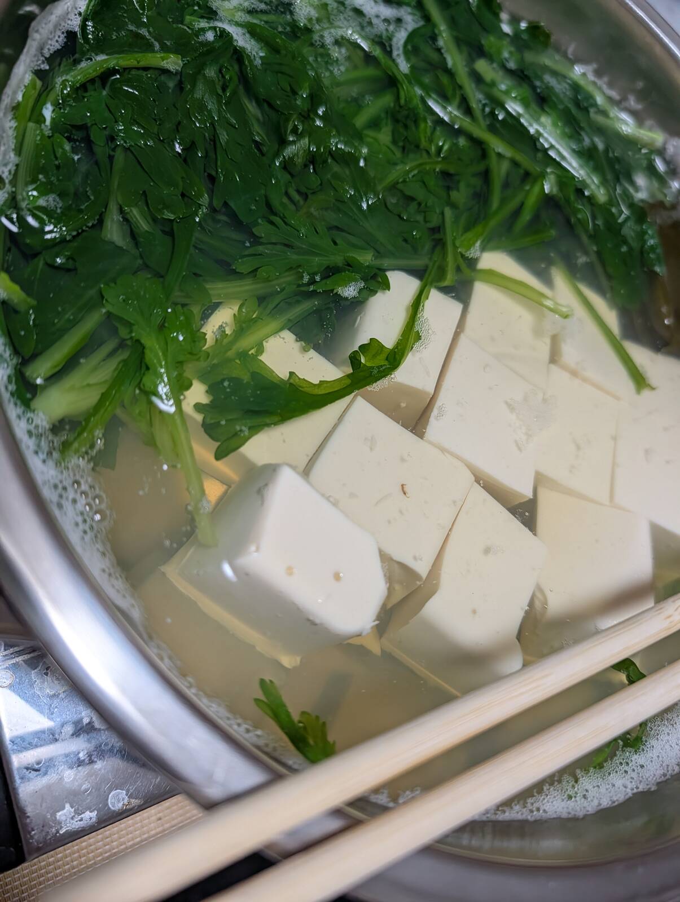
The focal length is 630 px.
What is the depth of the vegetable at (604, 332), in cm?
19.7
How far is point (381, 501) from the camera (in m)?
0.12
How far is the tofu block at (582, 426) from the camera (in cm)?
19.5
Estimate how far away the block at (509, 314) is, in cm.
16.8
